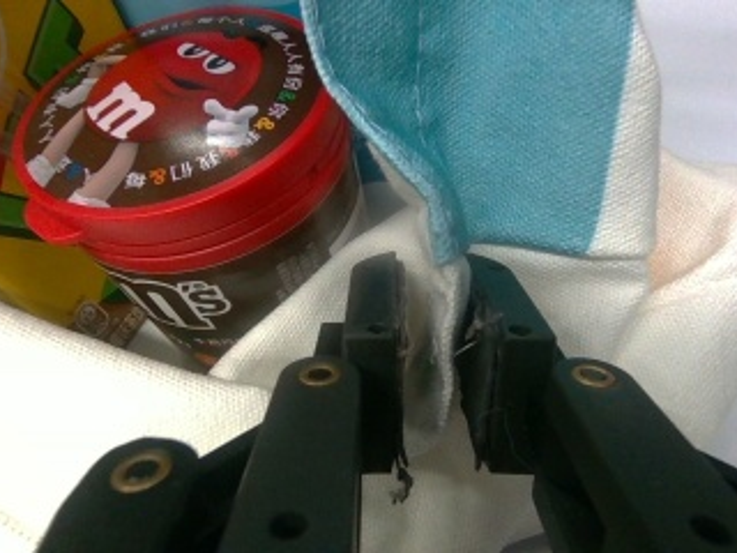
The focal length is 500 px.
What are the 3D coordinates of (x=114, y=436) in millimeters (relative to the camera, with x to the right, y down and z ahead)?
(-43, 27, 85)

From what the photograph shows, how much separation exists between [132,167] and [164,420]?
0.04 metres

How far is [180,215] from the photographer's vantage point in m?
0.09

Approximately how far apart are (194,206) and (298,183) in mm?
20

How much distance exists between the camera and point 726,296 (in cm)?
10.4

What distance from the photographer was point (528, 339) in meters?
0.07

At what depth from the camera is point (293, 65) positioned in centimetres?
9.9

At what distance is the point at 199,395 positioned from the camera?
0.08 m

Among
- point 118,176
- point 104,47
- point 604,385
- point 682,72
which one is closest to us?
point 604,385

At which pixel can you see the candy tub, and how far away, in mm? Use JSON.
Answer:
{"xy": [190, 173], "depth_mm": 86}

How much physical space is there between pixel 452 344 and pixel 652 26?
221 mm

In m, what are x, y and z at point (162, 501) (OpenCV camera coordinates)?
(-0.021, 0.022, 0.050)

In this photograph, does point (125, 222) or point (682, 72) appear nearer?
point (125, 222)

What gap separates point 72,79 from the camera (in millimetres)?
105

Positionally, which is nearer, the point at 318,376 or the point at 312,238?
the point at 318,376

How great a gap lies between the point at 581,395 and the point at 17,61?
0.427 feet

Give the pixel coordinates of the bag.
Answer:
[583, 286]

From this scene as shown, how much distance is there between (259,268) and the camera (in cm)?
10.2

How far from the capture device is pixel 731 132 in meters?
0.18
